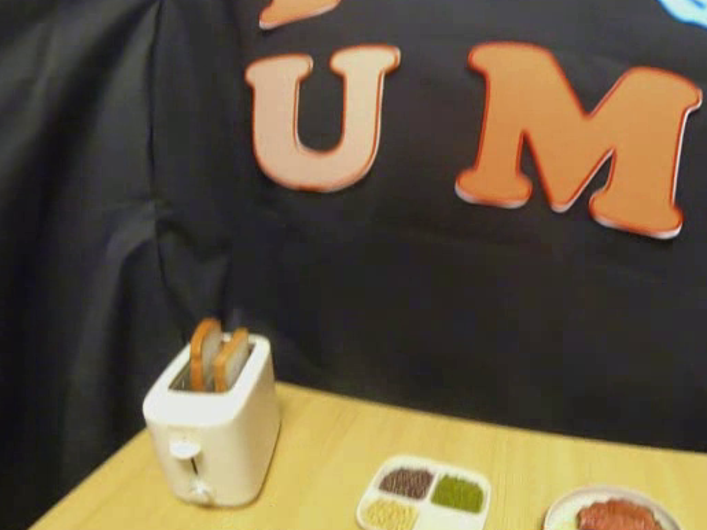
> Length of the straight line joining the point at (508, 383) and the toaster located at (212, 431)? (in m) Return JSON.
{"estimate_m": 0.539}
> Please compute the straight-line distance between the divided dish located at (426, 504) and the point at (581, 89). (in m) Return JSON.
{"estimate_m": 0.730}
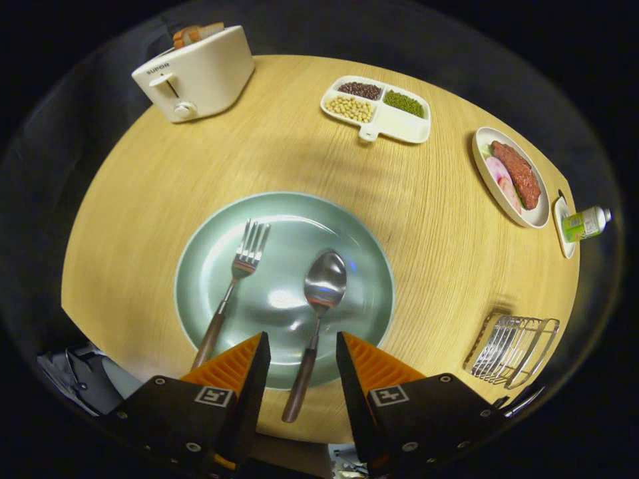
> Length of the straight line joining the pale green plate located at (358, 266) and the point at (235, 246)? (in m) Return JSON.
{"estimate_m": 0.123}
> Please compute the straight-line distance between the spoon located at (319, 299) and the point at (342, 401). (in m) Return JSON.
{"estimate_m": 0.152}
